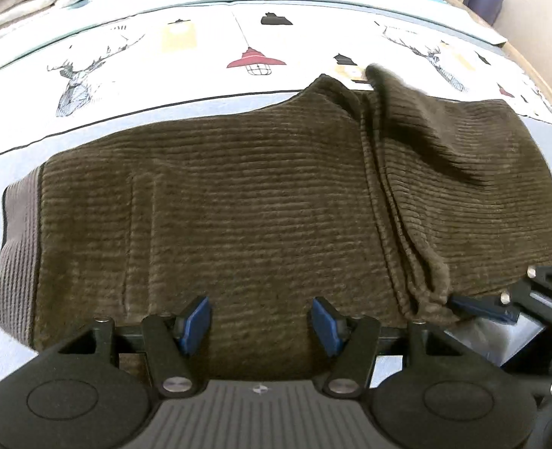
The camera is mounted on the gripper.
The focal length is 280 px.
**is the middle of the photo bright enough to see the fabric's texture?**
yes, the light is good enough to see the ribbed texture clearly.

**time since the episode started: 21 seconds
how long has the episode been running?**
it's been running for 21 seconds.

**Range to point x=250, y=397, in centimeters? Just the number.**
5.5

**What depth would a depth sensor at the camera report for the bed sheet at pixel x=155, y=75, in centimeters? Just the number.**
30.1

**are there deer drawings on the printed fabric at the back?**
yes, there are deer with antlers drawn on it.

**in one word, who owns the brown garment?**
unknown

